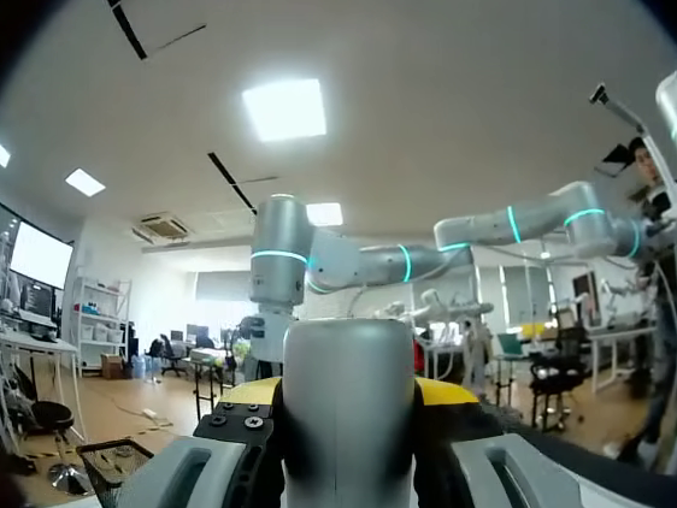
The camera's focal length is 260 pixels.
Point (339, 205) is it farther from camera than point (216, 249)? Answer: no
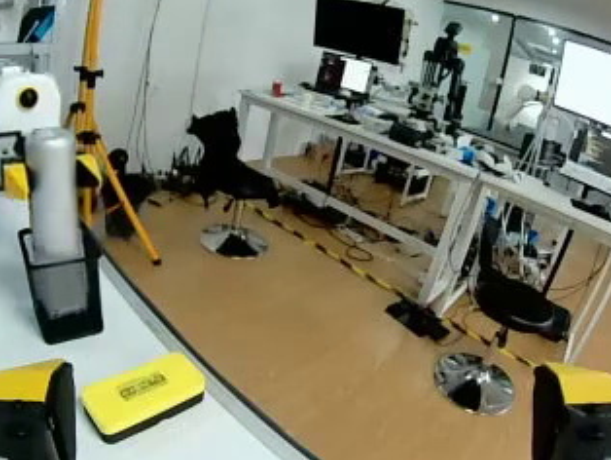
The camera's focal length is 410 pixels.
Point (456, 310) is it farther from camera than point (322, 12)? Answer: no
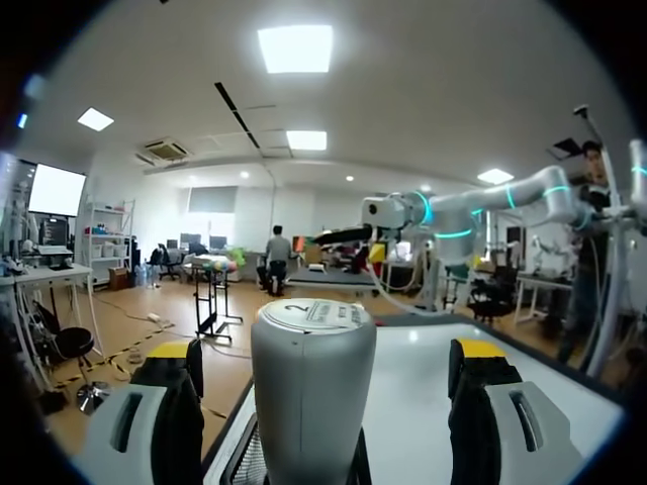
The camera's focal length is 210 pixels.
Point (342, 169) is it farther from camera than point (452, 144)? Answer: yes
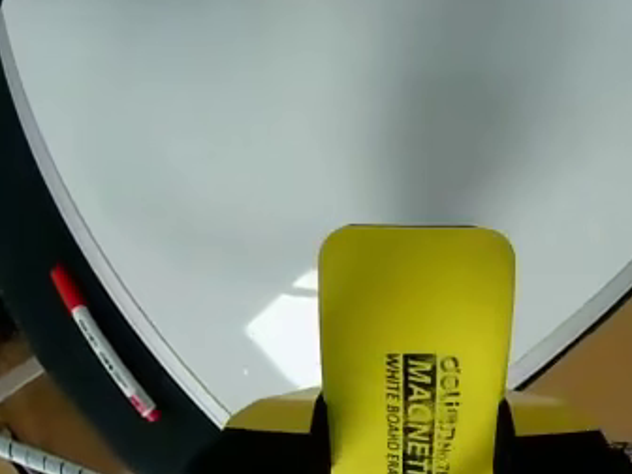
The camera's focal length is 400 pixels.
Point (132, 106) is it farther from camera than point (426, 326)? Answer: yes
